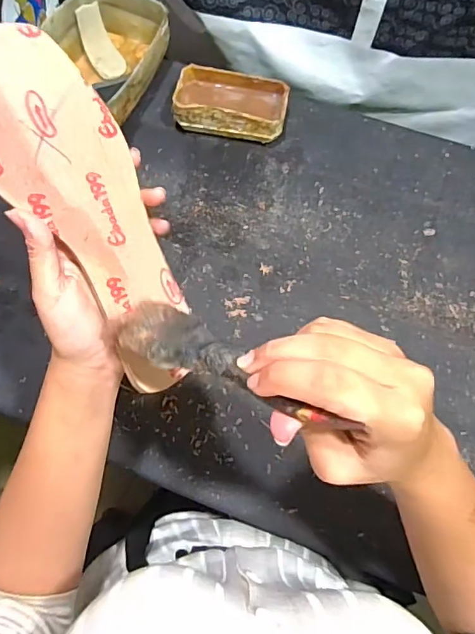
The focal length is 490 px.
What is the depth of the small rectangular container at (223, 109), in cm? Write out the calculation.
Endpoints: (172, 96), (286, 116)
Actual size: about 13.5 cm
Size in pixels = sqrt((286 - 172)^2 + (116 - 96)^2) = 116 px
Depth = focal length * actual size / size in pixels = 490 * 13.5 / 116 = 57.0 cm
